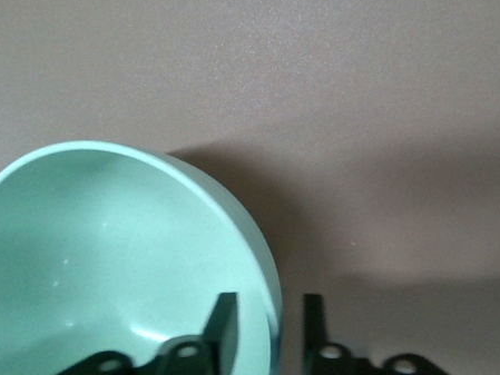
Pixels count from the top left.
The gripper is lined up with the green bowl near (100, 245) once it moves 8.6 centimetres to the left and 1.4 centimetres up.
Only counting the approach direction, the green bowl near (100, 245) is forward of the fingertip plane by 4.8 centimetres.
